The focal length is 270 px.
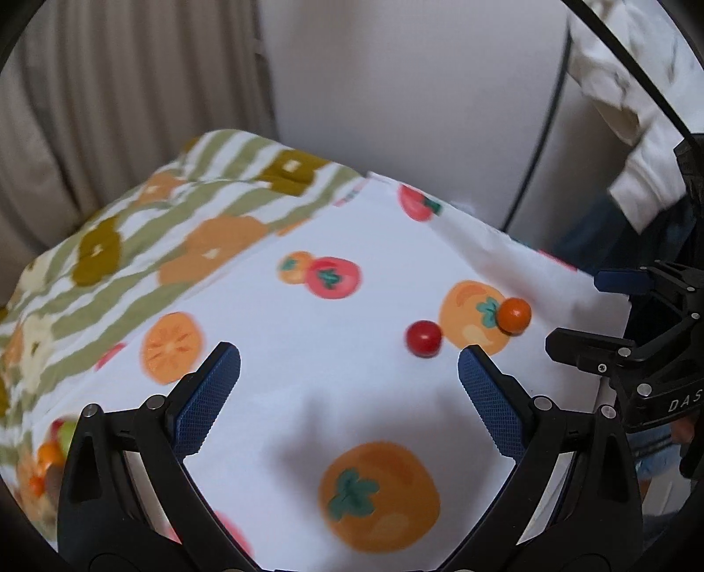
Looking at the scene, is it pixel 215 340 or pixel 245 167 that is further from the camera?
pixel 245 167

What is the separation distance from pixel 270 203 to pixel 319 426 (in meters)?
0.592

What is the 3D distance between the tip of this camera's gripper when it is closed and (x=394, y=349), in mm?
120

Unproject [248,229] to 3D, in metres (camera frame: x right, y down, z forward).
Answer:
(-0.240, -0.097, 0.609)

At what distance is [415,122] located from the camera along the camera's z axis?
2.393 feet

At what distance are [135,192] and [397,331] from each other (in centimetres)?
115.4

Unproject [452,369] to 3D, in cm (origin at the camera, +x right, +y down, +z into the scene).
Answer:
(9.2, 9.0, 21.9)

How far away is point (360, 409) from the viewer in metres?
0.201

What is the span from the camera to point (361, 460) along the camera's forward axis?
0.171 meters

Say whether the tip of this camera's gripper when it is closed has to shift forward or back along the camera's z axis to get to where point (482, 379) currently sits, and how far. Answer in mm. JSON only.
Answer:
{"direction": "back", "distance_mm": 45}

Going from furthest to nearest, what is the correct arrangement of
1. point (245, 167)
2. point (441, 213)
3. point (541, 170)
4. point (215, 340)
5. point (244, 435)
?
1. point (245, 167)
2. point (541, 170)
3. point (441, 213)
4. point (215, 340)
5. point (244, 435)

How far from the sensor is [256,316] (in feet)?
0.860

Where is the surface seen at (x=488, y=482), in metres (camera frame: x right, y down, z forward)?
(0.111, 0.171, 0.145)

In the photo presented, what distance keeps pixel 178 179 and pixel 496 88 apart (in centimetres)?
108.8

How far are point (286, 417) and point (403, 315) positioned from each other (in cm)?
14.5

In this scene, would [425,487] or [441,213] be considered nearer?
[425,487]

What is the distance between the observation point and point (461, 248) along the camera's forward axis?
30.1 centimetres

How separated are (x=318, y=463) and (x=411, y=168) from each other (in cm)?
87.4

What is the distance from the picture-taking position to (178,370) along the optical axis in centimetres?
21.7

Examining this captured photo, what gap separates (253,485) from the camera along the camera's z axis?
6.00 inches

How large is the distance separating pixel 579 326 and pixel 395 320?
199 mm

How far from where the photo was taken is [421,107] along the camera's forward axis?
68.1 centimetres

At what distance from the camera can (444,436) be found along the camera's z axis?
179mm

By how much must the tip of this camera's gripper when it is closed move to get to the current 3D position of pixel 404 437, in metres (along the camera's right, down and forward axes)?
(0.043, 0.099, 0.052)

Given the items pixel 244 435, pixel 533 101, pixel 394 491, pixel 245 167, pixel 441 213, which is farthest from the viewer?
pixel 245 167

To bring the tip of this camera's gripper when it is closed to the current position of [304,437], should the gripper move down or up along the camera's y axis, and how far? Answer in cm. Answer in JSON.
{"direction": "down", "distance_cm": 9.9}
